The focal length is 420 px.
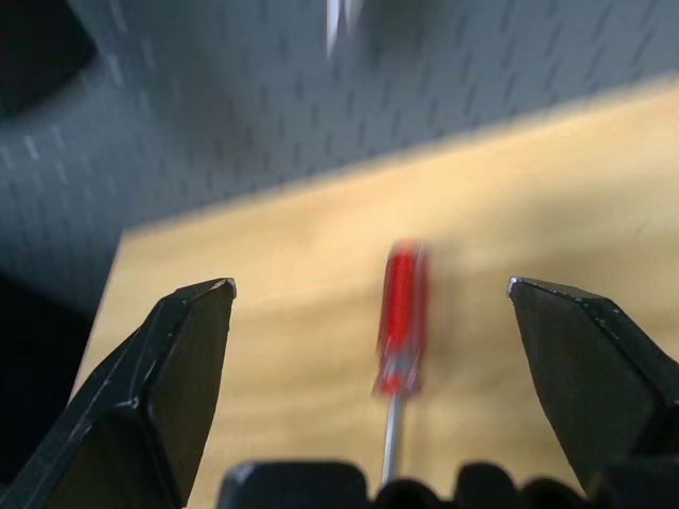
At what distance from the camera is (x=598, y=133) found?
24.0 cm

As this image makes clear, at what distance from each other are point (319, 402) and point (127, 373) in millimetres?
186

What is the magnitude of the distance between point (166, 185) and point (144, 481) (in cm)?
31.5

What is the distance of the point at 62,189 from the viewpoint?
0.358 m

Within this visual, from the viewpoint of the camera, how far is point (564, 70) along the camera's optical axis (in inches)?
9.69

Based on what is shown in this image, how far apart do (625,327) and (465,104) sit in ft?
0.751

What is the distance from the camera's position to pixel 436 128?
0.286 m

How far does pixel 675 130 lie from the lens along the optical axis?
0.733 feet

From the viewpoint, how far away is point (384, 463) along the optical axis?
20.9cm

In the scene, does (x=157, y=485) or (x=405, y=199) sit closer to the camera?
(x=157, y=485)

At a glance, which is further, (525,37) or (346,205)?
(346,205)

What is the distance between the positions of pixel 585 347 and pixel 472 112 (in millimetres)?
232

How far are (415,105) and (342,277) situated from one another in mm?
122

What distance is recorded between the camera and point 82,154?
1.049ft

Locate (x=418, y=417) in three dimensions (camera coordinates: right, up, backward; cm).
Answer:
(4.1, -8.2, -21.2)

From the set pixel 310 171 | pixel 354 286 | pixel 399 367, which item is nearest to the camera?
pixel 399 367

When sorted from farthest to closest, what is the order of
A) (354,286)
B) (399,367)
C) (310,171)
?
(310,171) > (354,286) > (399,367)

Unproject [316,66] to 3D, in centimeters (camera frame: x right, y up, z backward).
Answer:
(-1.3, 11.4, -25.0)

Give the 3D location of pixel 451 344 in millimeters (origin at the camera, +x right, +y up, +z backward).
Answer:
(60, -47, -221)

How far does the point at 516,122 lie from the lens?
0.270 m

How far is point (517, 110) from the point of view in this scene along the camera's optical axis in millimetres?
269

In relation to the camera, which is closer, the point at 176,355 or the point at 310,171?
the point at 176,355

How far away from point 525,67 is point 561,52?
2.0 cm
